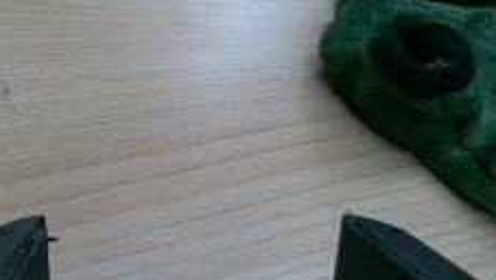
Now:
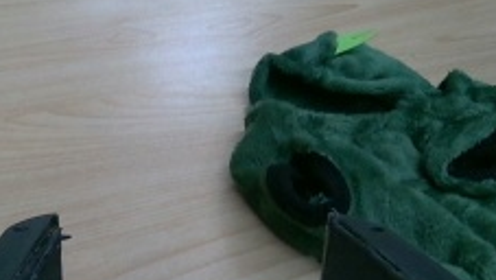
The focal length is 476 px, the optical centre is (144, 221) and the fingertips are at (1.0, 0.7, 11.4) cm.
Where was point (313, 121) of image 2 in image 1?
[418, 6]
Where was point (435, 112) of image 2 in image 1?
out of view
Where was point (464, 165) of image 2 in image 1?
out of view
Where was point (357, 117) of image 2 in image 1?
[467, 9]
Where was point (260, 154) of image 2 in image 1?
[357, 32]
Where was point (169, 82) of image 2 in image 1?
out of view
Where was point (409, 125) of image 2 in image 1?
out of view
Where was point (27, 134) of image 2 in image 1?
[92, 1]
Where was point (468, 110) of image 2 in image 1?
out of view
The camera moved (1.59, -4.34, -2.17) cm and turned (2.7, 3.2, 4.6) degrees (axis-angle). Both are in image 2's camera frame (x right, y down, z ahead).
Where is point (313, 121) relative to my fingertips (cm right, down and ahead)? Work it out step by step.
Same point in image 1: (418, 6)
Lens distortion: small
With the camera's turn undone = (418, 6) rotated by (-2.7, -3.2, -4.6) degrees = (362, 19)
Disparity in y = 19 - 121 = -102 px
Pixels from centre = 19 - 221 = -202 px
Depth = (focal length * move down - pixels from centre * move ahead) / disparity = (476 * (-4.34) - (-202) * (-2.17)) / (-102) = (-2065.84 - 438.34) / (-102) = -2504.18 / (-102) = 24.6 cm
Right of the camera = (x - centre x) * depth / focal length = (313 - 144) * 24.6 / 476 = 8.7 cm
Down from the camera = (y - centre y) * depth / focal length = (121 - 221) * 24.6 / 476 = -5.2 cm
From the fingertips = (right, down, depth) - fingertips = (8.7, -5.2, 24.6) - (1.0, 0.7, 11.4) = (7.7, -5.9, 13.2) cm
Between the fingers? no
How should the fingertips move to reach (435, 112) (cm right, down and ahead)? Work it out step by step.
Same point in image 1: out of view, so can't triangulate
Estimated depth: about 25.0 cm
Right of the camera: about 15.5 cm
Down from the camera: about -5.8 cm
From the fingertips = (right, down, depth) - fingertips = (15.5, -5.8, 25.0) - (1.0, 0.7, 11.4) = (14.5, -6.5, 13.6) cm
Between the fingers? no
